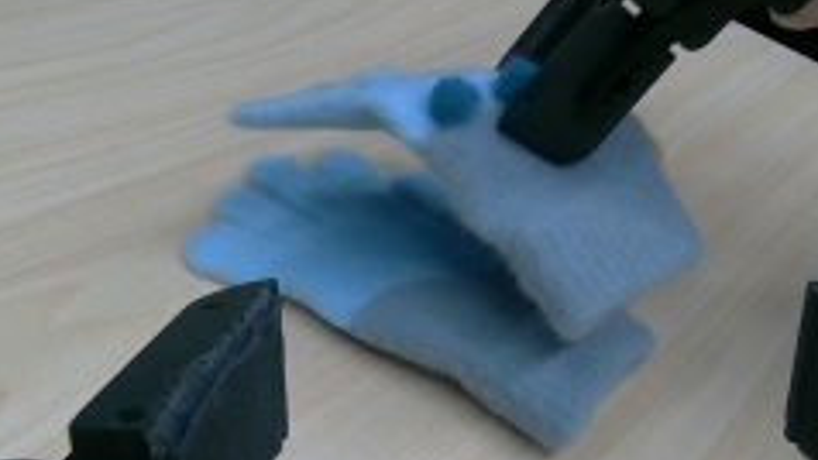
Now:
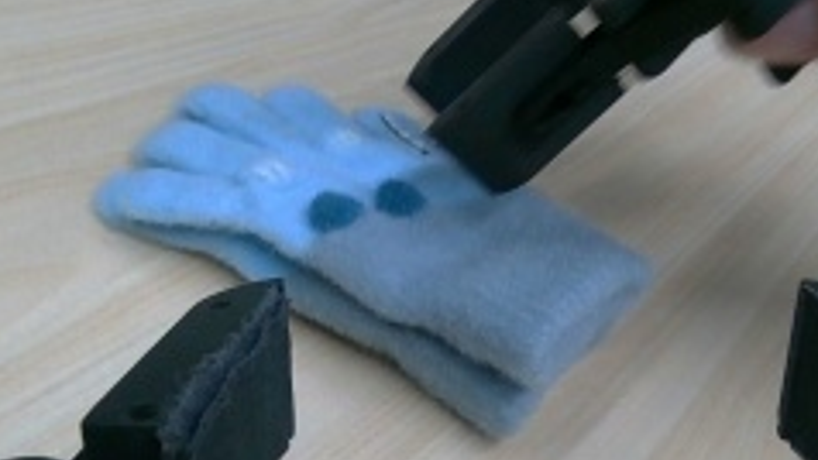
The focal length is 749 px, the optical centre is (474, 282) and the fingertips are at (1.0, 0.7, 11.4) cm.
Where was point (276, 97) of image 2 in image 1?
[324, 161]
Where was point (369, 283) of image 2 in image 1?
[432, 306]
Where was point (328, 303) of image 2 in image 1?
[395, 331]
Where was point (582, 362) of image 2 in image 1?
[629, 380]
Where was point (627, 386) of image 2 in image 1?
[673, 404]
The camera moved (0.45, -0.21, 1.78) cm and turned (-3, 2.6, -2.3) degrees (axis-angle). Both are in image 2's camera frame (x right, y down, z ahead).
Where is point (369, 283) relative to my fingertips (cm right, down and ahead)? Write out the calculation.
Same point in image 1: (432, 306)
Lens distortion: small
Corrected for the turn = (432, 306) rotated by (3, -2.6, 2.3) degrees = (398, 264)
Parallax in x = 398 - 369 = 29 px
Pixels from centre = 398 - 474 = -76 px
Depth = (focal length * move right - pixels from centre * move ahead) / parallax = (749 * 0.45 - (-76) * 1.78) / 29 = (337.05 - (-135.28)) / 29 = 472.33 / 29 = 16.3 cm
Right of the camera = (x - centre x) * depth / focal length = (369 - 474) * 16.3 / 749 = -2.3 cm
Down from the camera = (y - centre y) * depth / focal length = (283 - 282) * 16.3 / 749 = 0.0 cm
Offset = (right, down, depth) - fingertips = (-2.3, 0.0, 16.3) - (1.0, 0.7, 11.4) = (-3.3, -0.7, 4.9) cm
Between the fingers? no
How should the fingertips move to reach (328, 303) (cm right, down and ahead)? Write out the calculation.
Same point in image 1: (395, 331)
Lens distortion: small
Corrected for the turn = (395, 331) rotated by (3, -2.6, 2.3) degrees = (360, 288)
Parallax in x = 360 - 328 = 32 px
Pixels from centre = 360 - 474 = -114 px
Depth = (focal length * move right - pixels from centre * move ahead) / parallax = (749 * 0.45 - (-114) * 1.78) / 32 = (337.05 - (-202.92)) / 32 = 539.97 / 32 = 16.9 cm
Right of the camera = (x - centre x) * depth / focal length = (328 - 474) * 16.9 / 749 = -3.3 cm
Down from the camera = (y - centre y) * depth / focal length = (303 - 282) * 16.9 / 749 = 0.5 cm
Offset = (right, down, depth) - fingertips = (-3.3, 0.5, 16.9) - (1.0, 0.7, 11.4) = (-4.3, -0.2, 5.5) cm
Between the fingers? no
